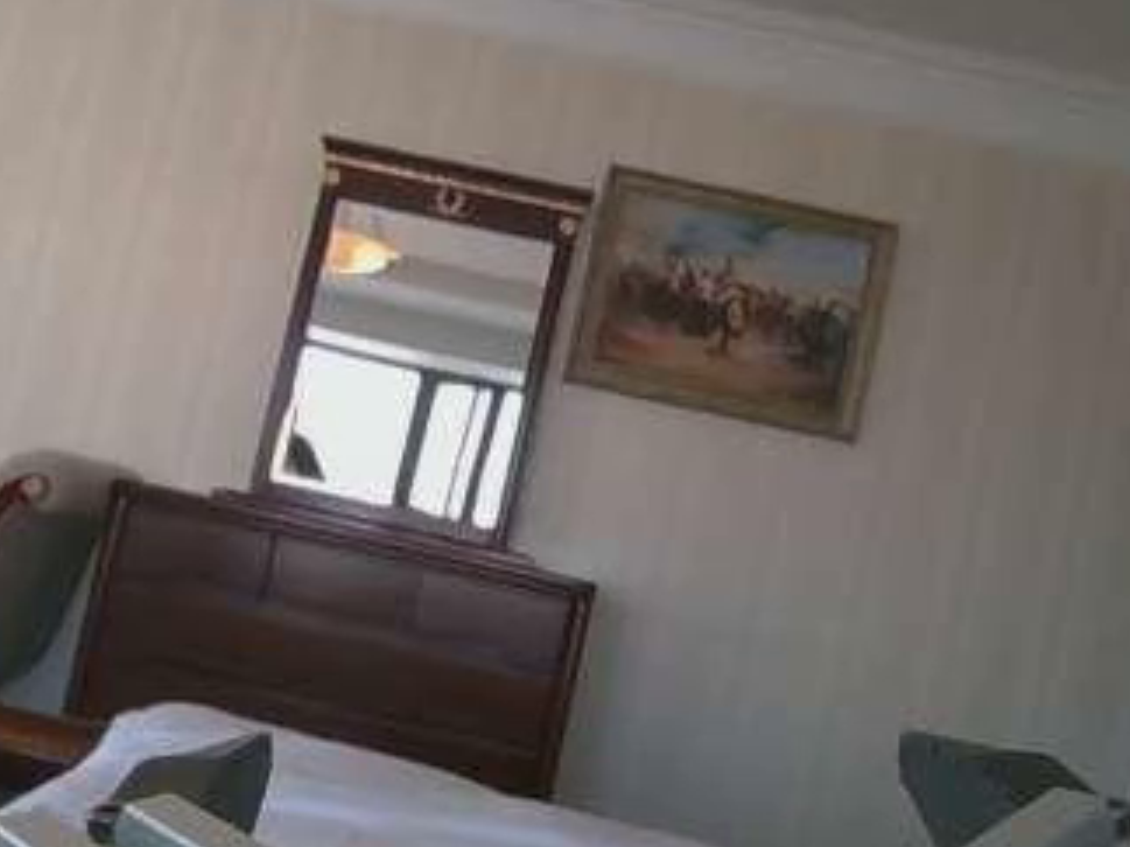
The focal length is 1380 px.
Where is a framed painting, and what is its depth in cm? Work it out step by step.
Pixel: (729, 302)
Edge pixels: (590, 274), (875, 332)
Span in the image = √((875 - 590)² + (332 - 274)²) = 291 px
True span ≈ 78.6 cm
Depth = focal length · true span / span in the image = 1380 · 78.6 / 291 = 372.7 cm
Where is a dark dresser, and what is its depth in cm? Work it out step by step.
Pixel: (411, 645)
Edge pixels: (94, 594), (570, 678)
Span in the image = √((570 - 94)² + (678 - 594)²) = 483 px
True span ≈ 113.0 cm
Depth = focal length · true span / span in the image = 1380 · 113.0 / 483 = 322.9 cm
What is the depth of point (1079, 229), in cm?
375.0
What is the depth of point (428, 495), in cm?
369.0
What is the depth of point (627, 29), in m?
3.810
